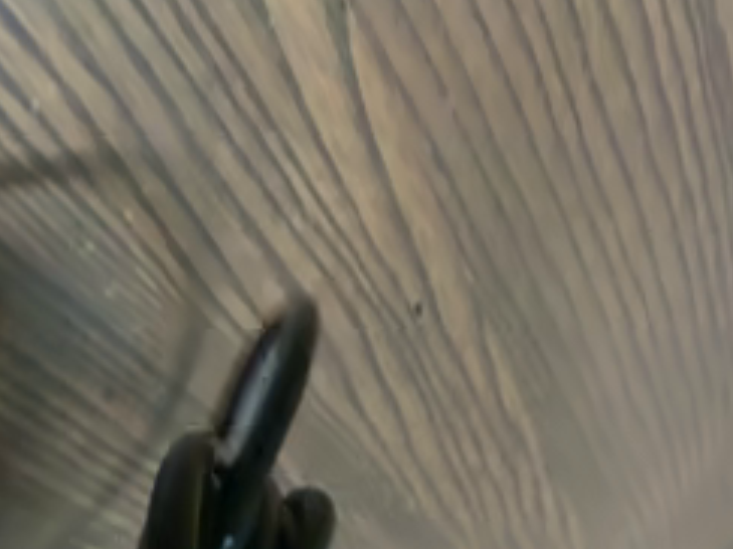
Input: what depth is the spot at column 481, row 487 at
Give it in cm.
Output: 38.5 centimeters from the camera.
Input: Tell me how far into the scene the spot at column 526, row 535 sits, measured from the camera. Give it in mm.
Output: Estimated at 465 millimeters.
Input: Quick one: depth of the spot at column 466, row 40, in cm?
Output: The depth is 21.4 centimeters.
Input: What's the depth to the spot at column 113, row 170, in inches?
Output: Somewhere near 6.4 inches.
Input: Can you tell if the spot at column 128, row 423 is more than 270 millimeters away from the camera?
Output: no
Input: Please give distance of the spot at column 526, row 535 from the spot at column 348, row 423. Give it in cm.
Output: About 21.5 centimeters.
